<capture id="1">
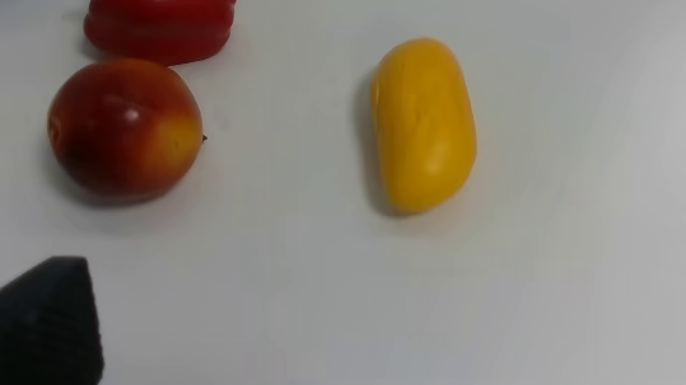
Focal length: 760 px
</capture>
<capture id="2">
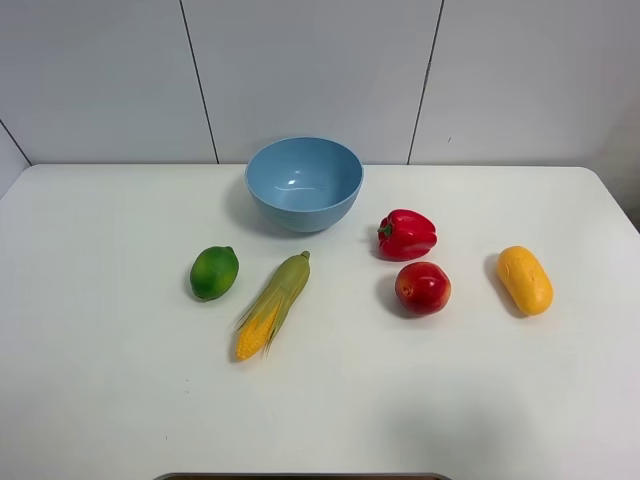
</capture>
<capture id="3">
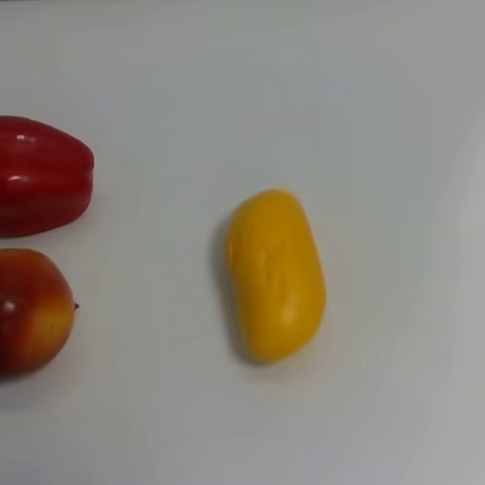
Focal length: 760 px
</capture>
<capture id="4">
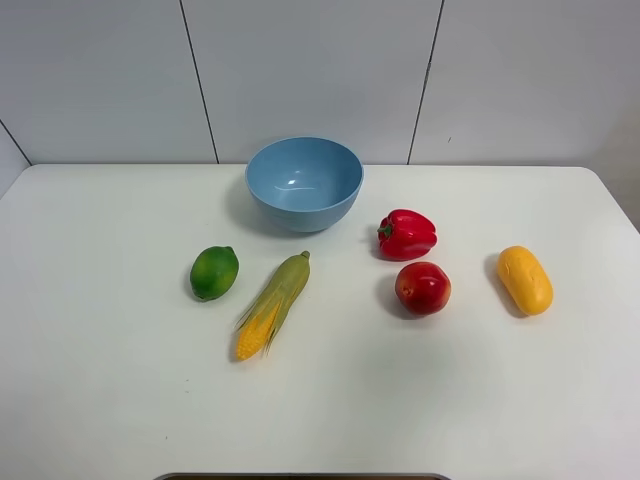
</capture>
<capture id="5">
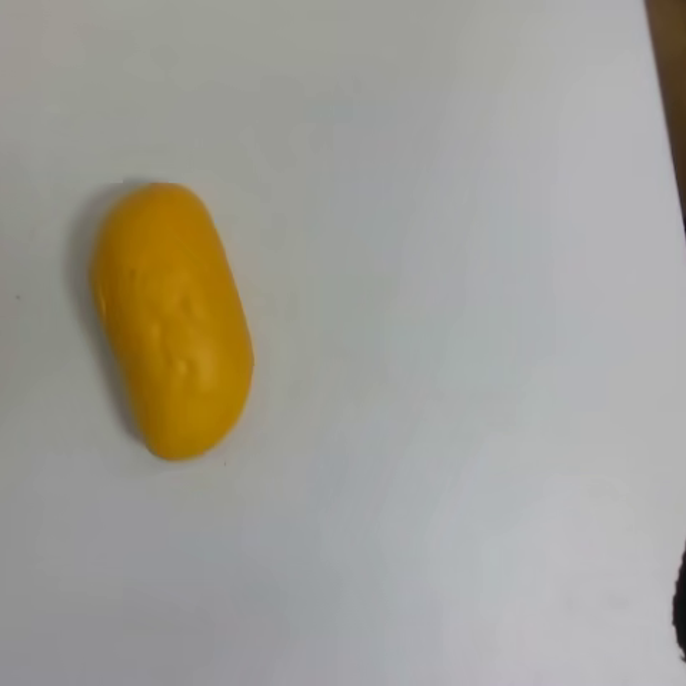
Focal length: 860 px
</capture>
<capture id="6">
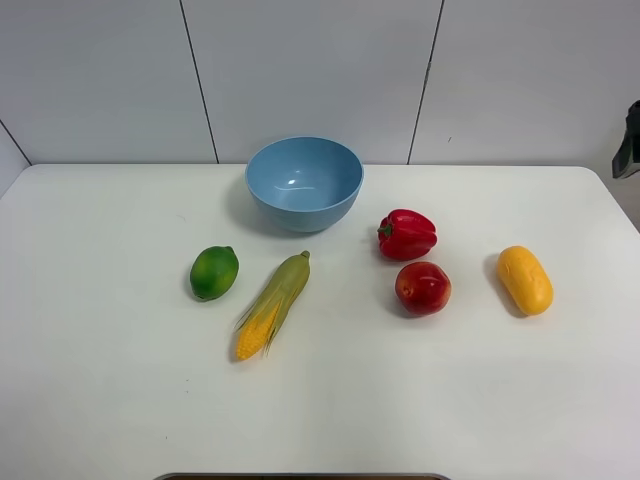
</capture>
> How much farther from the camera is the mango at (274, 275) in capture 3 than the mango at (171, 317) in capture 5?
11.9 cm.
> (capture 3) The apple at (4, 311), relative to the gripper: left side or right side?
Left.
